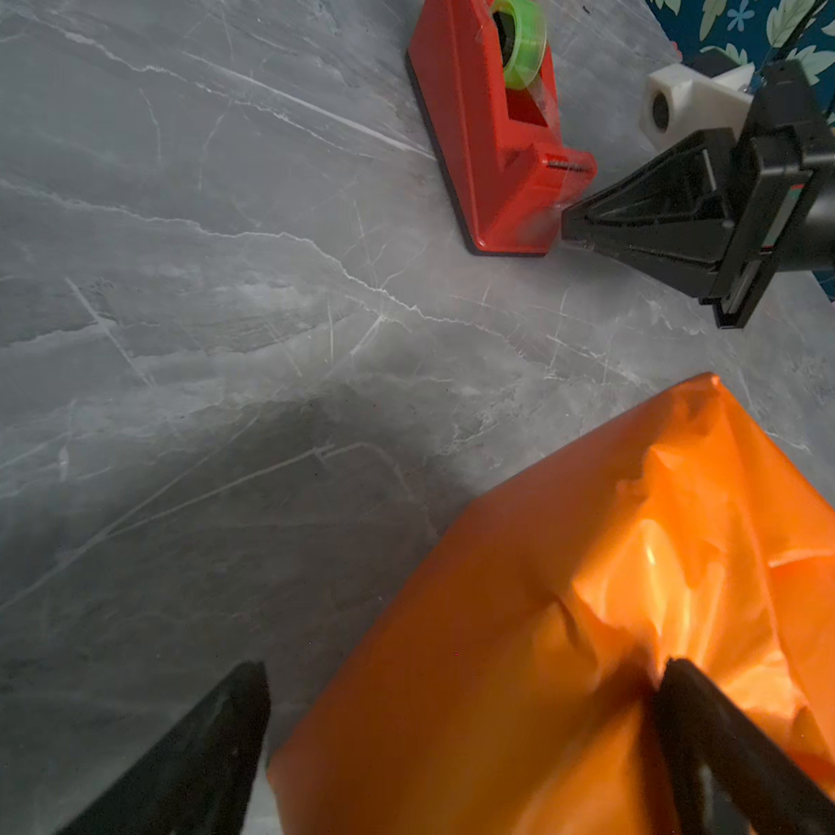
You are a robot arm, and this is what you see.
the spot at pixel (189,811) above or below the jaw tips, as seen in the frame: below
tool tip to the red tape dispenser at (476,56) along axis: 246 mm
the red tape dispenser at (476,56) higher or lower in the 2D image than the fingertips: higher
